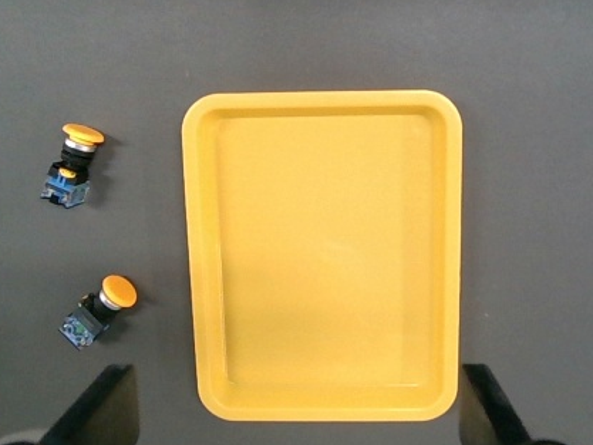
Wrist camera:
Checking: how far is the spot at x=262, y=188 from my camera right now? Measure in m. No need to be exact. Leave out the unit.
0.56
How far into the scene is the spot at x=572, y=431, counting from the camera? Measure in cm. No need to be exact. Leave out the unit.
59
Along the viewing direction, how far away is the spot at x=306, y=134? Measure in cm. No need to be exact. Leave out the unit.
54
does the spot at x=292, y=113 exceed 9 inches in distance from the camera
Yes
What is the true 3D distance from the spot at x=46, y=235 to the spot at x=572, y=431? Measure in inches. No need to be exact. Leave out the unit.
24
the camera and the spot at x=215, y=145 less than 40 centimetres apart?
No
